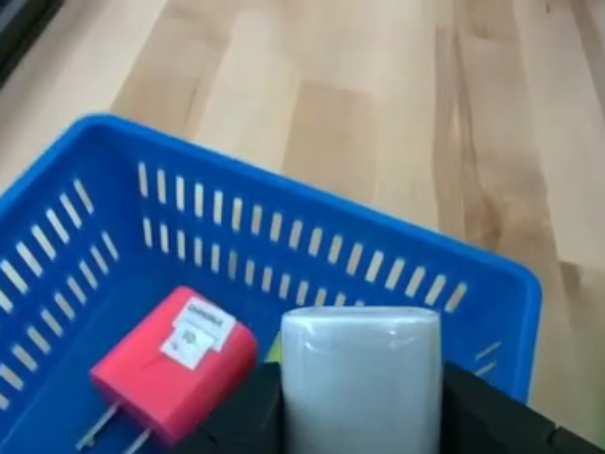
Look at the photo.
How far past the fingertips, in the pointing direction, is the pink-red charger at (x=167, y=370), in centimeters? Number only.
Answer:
3.2
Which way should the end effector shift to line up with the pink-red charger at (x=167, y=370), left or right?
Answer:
left
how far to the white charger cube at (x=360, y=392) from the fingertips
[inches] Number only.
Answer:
1.0
